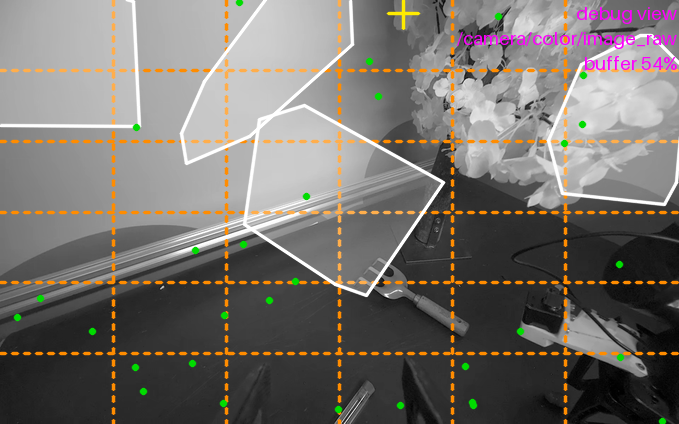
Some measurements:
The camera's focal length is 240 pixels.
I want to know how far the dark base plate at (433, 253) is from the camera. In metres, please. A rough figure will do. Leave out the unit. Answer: 0.48
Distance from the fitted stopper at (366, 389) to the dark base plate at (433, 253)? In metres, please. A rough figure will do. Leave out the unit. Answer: 0.28
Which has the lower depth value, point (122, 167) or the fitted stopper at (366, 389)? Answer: fitted stopper at (366, 389)
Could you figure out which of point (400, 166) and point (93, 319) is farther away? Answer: point (400, 166)
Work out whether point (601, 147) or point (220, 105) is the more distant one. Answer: point (220, 105)
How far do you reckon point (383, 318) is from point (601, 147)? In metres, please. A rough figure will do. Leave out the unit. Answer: 0.32
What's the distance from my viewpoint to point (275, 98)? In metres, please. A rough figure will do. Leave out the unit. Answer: 0.41
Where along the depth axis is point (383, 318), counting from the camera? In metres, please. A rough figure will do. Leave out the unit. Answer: 0.39
